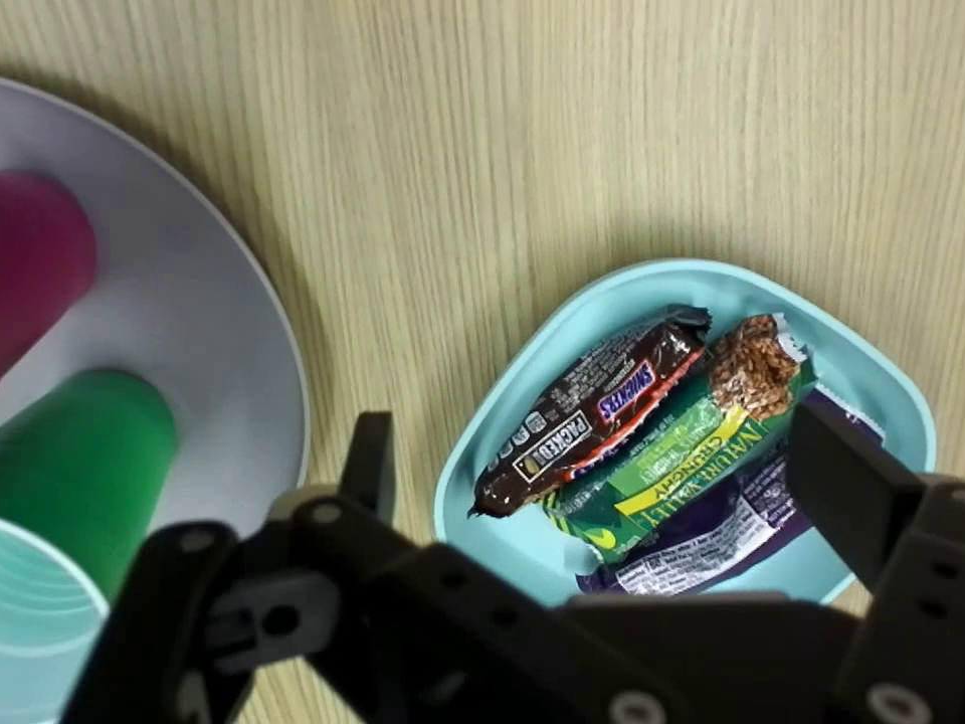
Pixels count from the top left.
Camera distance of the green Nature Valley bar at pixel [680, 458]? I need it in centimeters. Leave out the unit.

30.2

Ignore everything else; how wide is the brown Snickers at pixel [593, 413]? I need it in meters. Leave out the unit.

0.037

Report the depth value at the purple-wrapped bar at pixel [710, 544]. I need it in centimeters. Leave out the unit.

31.9

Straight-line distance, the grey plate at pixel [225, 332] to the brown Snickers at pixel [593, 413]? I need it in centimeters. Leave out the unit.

15.5

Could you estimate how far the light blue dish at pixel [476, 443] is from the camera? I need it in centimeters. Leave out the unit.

32.3

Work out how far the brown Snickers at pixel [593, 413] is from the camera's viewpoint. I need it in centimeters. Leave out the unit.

30.1

